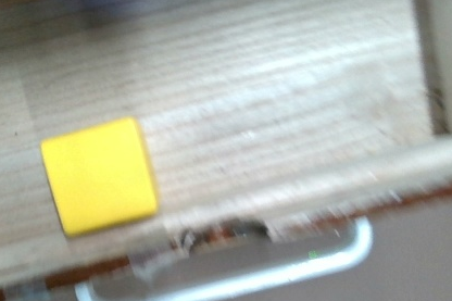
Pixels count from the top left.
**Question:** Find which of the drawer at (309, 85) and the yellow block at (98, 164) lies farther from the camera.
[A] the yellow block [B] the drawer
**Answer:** B

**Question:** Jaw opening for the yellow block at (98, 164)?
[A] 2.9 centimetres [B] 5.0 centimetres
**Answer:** B

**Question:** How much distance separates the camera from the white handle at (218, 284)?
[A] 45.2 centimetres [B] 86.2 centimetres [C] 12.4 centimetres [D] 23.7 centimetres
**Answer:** D

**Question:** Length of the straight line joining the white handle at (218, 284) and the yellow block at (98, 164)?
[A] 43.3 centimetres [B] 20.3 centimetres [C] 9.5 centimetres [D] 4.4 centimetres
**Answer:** C

